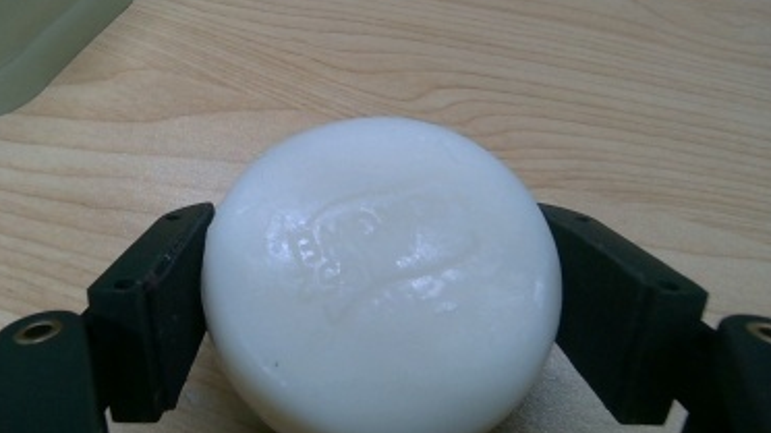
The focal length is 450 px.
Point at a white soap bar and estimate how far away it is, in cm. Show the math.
Pixel: (380, 266)
Endpoints: (204, 291), (560, 291)
Apparent span = 560 − 204 = 356 px
True span ≈ 5.6 cm
Distance = focal length × true span ÷ apparent span = 450 × 5.6 ÷ 356 = 7.1 cm
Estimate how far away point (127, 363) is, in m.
0.07
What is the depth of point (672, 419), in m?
0.09
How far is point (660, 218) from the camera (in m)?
0.12
